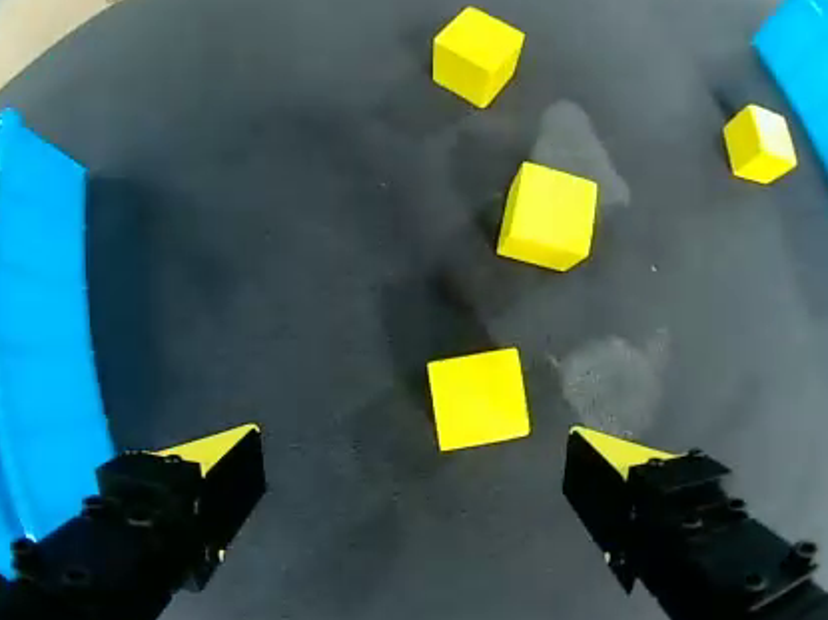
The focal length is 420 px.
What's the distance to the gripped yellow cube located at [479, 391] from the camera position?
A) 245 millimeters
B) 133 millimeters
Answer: B) 133 millimeters
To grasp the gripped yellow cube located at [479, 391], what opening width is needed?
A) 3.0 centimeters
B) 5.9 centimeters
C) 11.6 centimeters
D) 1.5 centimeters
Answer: A) 3.0 centimeters
